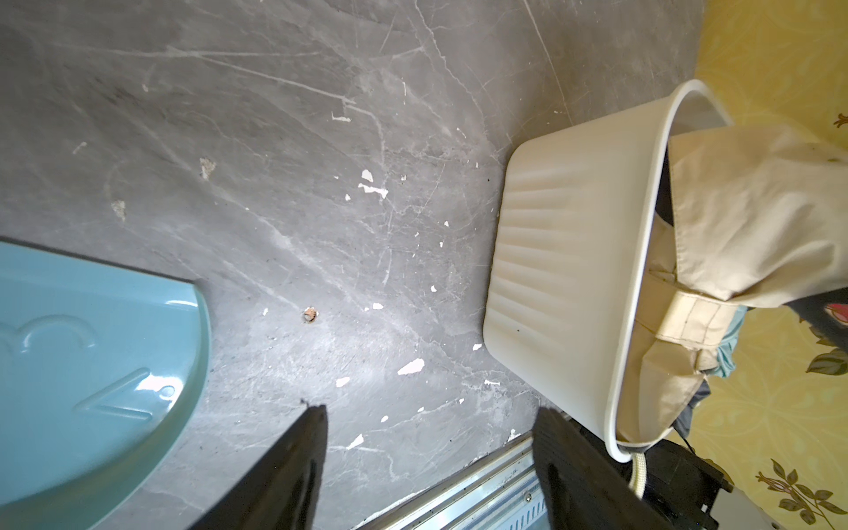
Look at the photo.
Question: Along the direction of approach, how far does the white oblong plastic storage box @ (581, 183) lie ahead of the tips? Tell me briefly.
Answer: The white oblong plastic storage box is 15 centimeters ahead.

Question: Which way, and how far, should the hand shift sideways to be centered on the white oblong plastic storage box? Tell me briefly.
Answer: 11 centimeters right or so.

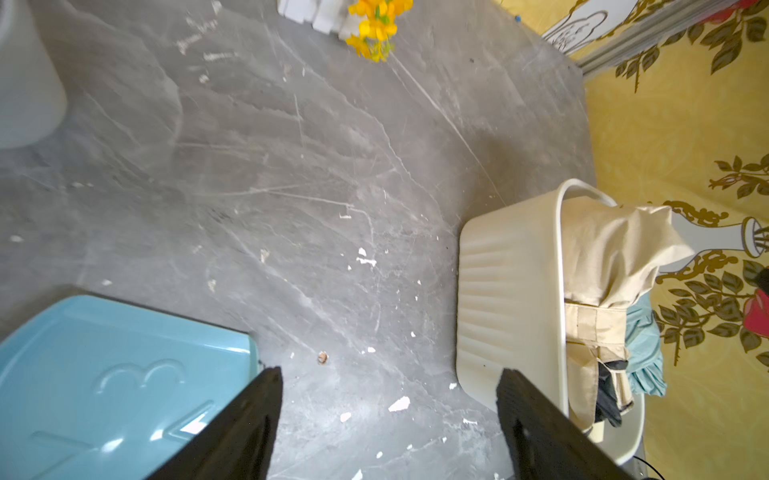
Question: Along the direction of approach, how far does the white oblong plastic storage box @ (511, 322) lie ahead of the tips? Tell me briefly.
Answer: The white oblong plastic storage box @ (511, 322) is 13 centimeters ahead.

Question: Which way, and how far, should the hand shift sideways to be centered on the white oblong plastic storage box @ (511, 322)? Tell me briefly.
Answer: 12 centimeters right or so.

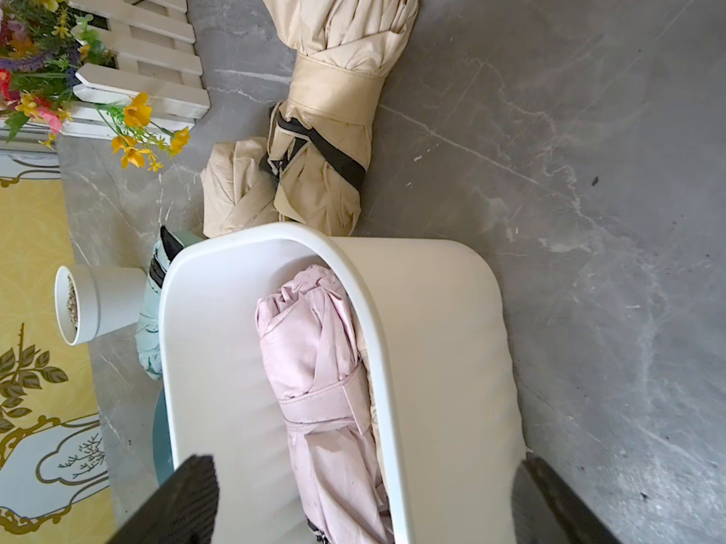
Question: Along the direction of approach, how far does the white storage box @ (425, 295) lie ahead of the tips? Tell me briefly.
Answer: The white storage box is 9 centimeters ahead.

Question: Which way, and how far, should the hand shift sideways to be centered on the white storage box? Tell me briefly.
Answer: 3 centimeters right or so.

